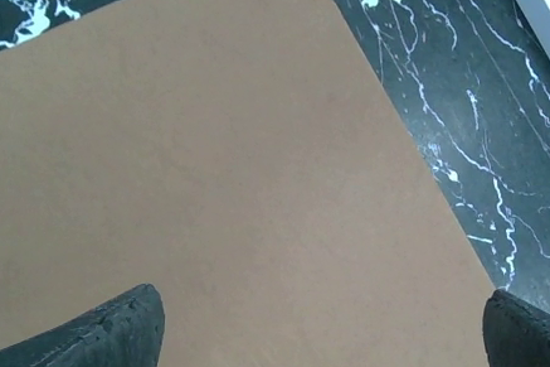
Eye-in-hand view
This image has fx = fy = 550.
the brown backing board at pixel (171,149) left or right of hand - Left.
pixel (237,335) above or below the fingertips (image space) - Below.
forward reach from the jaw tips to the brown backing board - 17 cm.
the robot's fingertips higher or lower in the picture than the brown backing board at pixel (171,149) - Lower.
